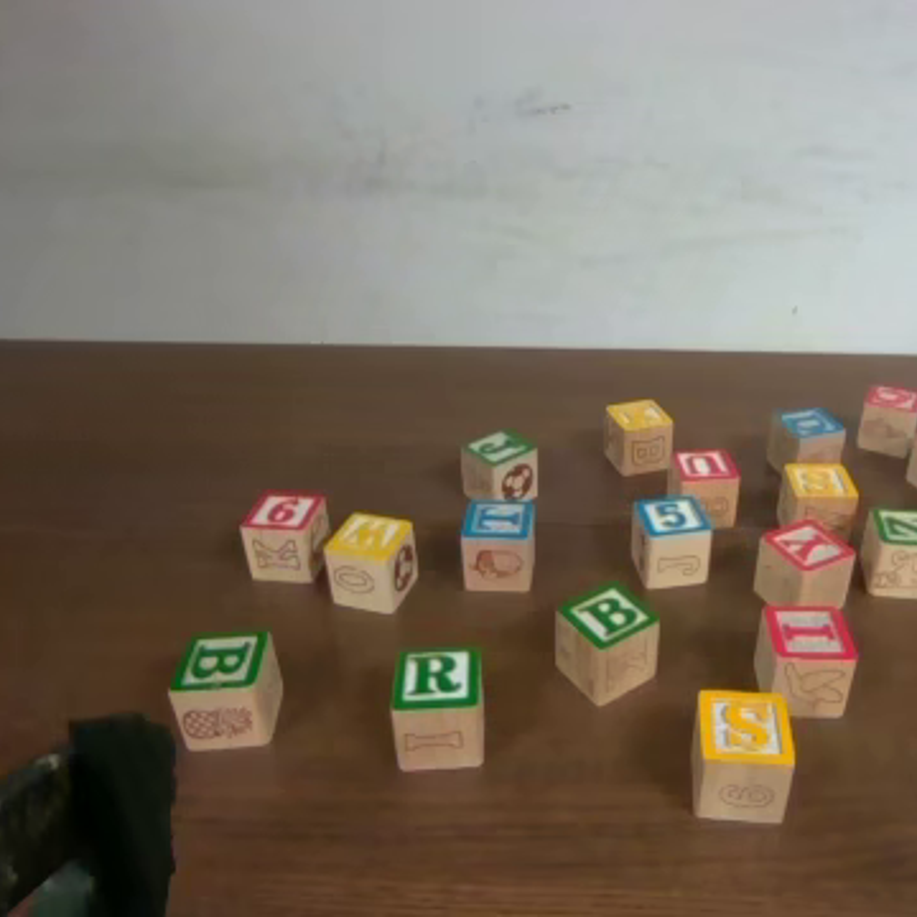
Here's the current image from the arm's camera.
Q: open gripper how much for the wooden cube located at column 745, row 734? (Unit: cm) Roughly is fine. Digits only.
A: 3
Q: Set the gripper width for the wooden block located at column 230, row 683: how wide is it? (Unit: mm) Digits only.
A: 38
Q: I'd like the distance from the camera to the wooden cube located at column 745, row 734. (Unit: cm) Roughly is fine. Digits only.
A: 27
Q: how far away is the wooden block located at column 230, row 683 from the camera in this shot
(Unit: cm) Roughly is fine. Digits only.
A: 29
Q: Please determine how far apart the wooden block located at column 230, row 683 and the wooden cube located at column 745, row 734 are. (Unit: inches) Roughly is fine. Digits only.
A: 7
